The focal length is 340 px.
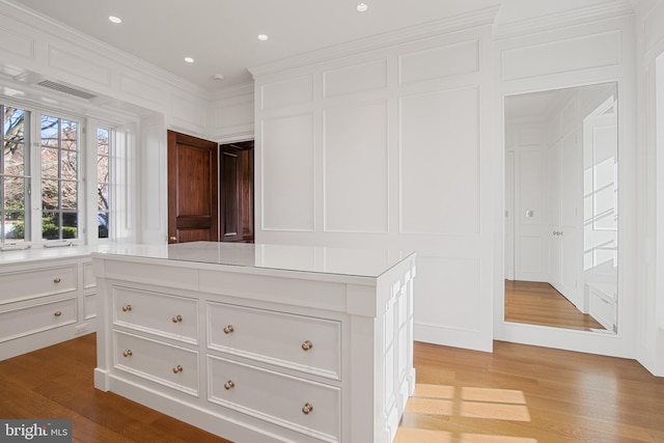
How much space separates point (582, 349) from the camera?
2961mm

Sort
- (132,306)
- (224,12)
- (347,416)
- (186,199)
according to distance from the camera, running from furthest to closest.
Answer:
(186,199) > (224,12) > (132,306) > (347,416)

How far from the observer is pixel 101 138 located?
167 inches

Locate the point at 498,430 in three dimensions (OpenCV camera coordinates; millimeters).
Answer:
(915, 1145, 1847)

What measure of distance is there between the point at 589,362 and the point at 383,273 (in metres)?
2.51

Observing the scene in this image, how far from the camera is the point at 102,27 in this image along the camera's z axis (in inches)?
125

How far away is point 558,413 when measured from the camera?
2.01 meters

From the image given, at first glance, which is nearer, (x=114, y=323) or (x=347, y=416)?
(x=347, y=416)

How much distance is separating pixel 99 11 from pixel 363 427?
12.4 ft

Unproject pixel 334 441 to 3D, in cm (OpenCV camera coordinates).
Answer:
(1, 96, 146)

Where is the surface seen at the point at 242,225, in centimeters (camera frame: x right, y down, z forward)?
(-137, 6, 512)

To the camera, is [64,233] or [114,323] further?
[64,233]

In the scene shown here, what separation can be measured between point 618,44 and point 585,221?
152 centimetres

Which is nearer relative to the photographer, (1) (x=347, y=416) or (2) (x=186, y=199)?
(1) (x=347, y=416)

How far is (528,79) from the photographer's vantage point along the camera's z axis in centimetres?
311

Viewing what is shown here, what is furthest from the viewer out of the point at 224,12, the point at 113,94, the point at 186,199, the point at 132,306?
the point at 186,199

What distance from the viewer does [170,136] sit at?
4.05 metres

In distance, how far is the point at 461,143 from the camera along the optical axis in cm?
309

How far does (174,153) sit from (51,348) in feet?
7.64

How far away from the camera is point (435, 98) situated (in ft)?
10.4

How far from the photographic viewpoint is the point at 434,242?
320 centimetres

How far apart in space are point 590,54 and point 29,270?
17.1 feet

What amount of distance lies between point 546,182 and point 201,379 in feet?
10.5
